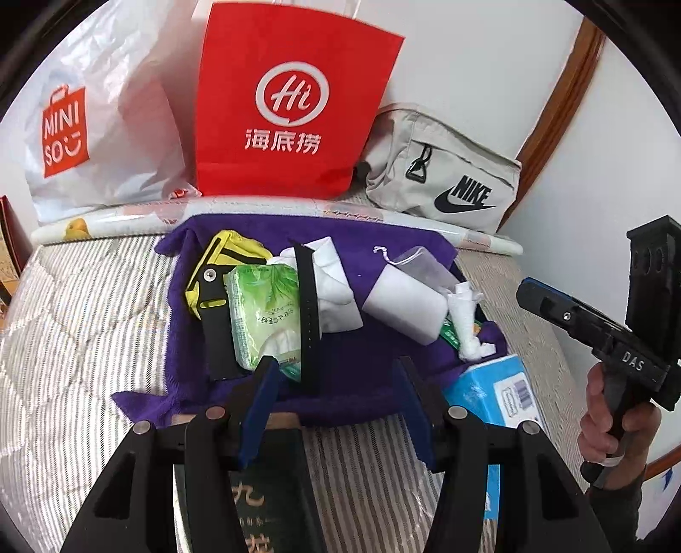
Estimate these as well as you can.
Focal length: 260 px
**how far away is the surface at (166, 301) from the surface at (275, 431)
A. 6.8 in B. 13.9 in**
A

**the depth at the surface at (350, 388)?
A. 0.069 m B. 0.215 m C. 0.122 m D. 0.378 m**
B

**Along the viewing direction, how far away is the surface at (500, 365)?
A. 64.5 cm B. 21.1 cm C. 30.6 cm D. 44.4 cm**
B

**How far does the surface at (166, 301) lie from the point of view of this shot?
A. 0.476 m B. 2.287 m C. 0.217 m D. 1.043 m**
C

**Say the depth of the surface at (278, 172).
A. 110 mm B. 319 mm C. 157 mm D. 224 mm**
B

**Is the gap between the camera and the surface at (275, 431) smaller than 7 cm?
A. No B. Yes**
A

